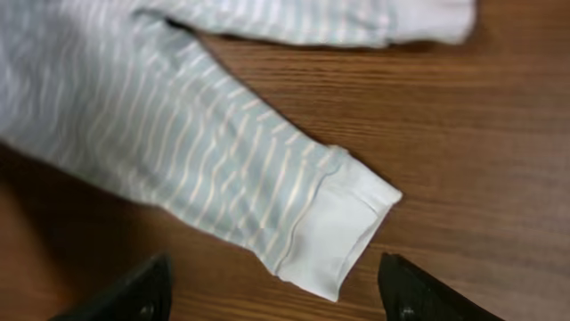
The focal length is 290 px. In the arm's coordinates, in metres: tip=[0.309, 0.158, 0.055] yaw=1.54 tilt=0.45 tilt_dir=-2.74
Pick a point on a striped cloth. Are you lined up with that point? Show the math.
Striped cloth: pixel (126, 108)
Where the gripper would land: (306, 220)
Error right in the picture ≈ -0.115 m
Error up in the picture ≈ 0.064 m
Picture right, in the arm's axes = (cos(yaw), sin(yaw)) = (cos(1.54), sin(1.54)) = (0.031, 1.000)
Picture up, in the arm's axes = (-sin(yaw), cos(yaw)) = (-1.000, 0.031)
Move = error right × picture right + error up × picture up = -0.115 × (0.031, 1.000) + 0.064 × (-1.000, 0.031) = (-0.068, -0.113) m
New position = tip + move = (0.309, 0.158) + (-0.068, -0.113) = (0.241, 0.045) m
Distance to move = √((-0.068)² + (-0.113)²) = 0.132 m
Lined up (within 0.02 m)? 0.132 ≥ 0.02, so no
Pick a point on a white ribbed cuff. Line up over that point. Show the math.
White ribbed cuff: pixel (354, 200)
Where the gripper would land: (306, 220)
Error right in the picture ≈ 0.027 m
Error up in the picture ≈ 0.012 m
Picture right, in the arm's axes = (cos(yaw), sin(yaw)) = (cos(1.54), sin(1.54)) = (0.031, 1.000)
Picture up, in the arm's axes = (-sin(yaw), cos(yaw)) = (-1.000, 0.031)
Move = error right × picture right + error up × picture up = 0.027 × (0.031, 1.000) + 0.012 × (-1.000, 0.031) = (-0.011, 0.027) m
New position = tip + move = (0.309, 0.158) + (-0.011, 0.027) = (0.298, 0.185) m
Distance to move = √((-0.011)² + 0.027²) = 0.029 m
Already lined up (within 0.02 m)? 0.029 ≥ 0.02, so no
